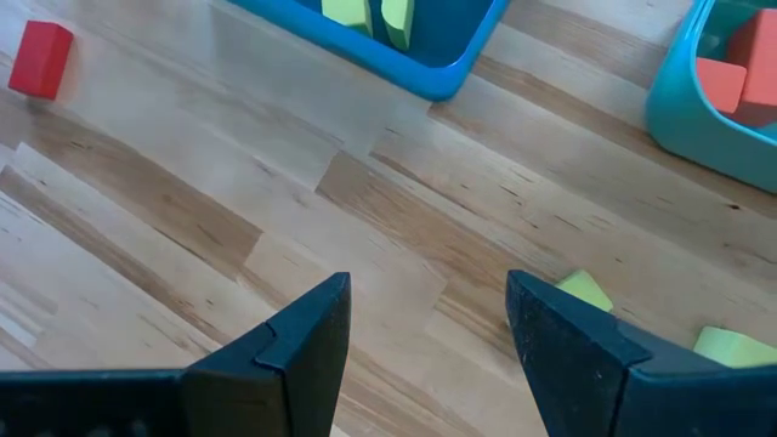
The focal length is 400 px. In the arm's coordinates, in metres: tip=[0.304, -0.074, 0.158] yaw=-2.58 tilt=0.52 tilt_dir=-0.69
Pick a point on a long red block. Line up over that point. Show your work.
Long red block: at (750, 54)
Where the gripper would land: (455, 278)
Error right in the picture ~ 0.180 m
Error up in the picture ~ 0.134 m
Picture right, in the arm's axes = (cos(yaw), sin(yaw)) = (cos(-2.58), sin(-2.58)) = (-0.846, -0.533)
Picture up, in the arm's axes = (-sin(yaw), cos(yaw)) = (0.533, -0.846)
Move = error right * picture right + error up * picture up = 0.180 * (-0.846, -0.533) + 0.134 * (0.533, -0.846) = (-0.081, -0.209) m
Target = tip + move = (0.304, -0.074) + (-0.081, -0.209) = (0.223, -0.283) m
Distance to move = sqrt((-0.081)**2 + (-0.209)**2) = 0.224 m
Lined up to begin with (within 0.02 m)? 0.224 >= 0.02, so no
